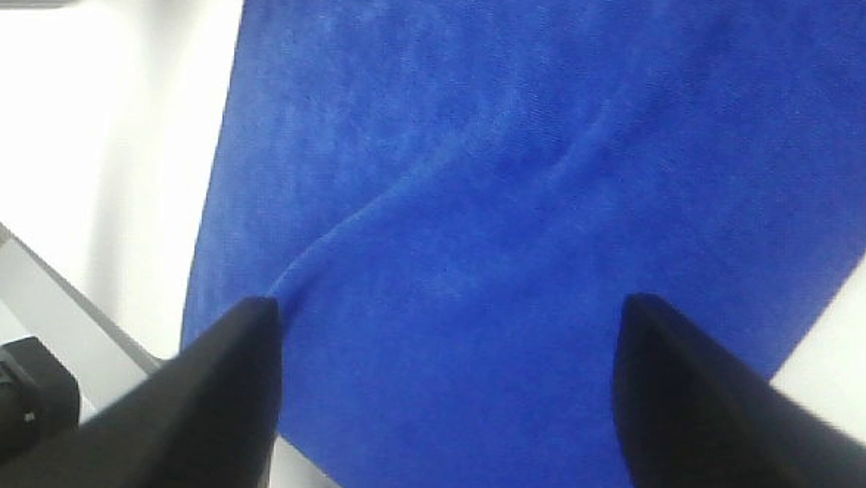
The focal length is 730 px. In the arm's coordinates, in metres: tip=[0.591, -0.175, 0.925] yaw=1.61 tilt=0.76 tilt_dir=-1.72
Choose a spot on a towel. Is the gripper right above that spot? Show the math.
Towel: at (566, 126)
Going straight down, the gripper lands at: (799, 164)
Gap right in the picture ~ -0.089 m
Gap up in the picture ~ 0.001 m
Picture right, in the arm's axes = (cos(yaw), sin(yaw)) = (cos(1.61), sin(1.61)) = (-0.039, 0.999)
Picture up, in the arm's axes = (-sin(yaw), cos(yaw)) = (-0.999, -0.039)
Move = gap right * picture right + gap up * picture up = -0.089 * (-0.039, 0.999) + 0.001 * (-0.999, -0.039) = (0.002, -0.089) m
Target = tip + move = (0.591, -0.175) + (0.002, -0.089) = (0.593, -0.264) m
Length of the move = sqrt(0.002**2 + (-0.089)**2) = 0.089 m
Lined up (within 0.02 m)? 0.089 >= 0.02, so no
